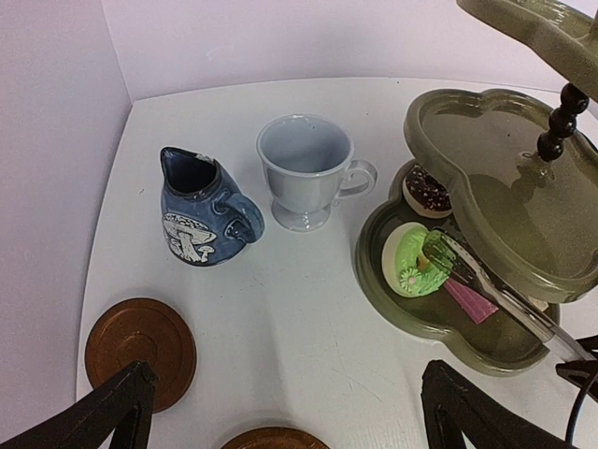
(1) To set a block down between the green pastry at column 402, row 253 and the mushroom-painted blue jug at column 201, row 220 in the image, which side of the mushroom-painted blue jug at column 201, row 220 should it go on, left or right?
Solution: right
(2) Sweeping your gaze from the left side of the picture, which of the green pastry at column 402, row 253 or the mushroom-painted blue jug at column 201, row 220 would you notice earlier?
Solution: the mushroom-painted blue jug
